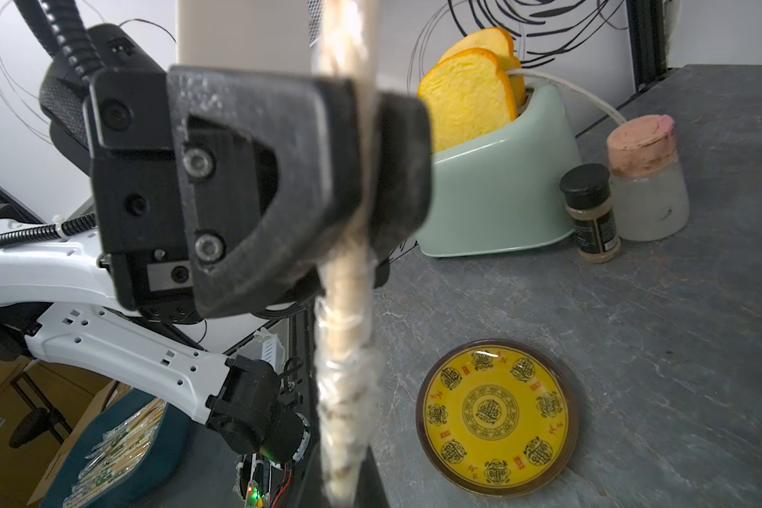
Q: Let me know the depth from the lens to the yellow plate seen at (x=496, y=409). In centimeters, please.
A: 32.5
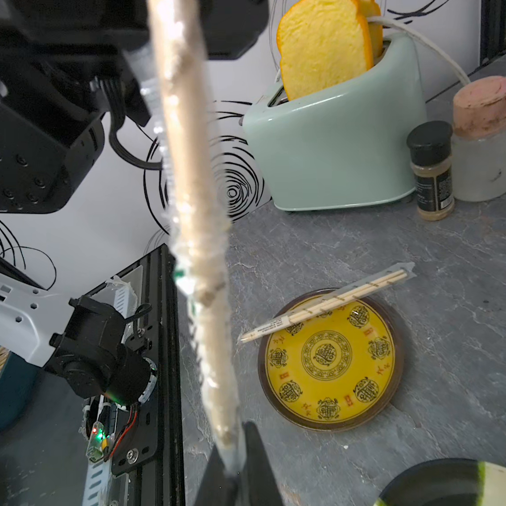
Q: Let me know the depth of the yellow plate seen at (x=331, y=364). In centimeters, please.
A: 31.7
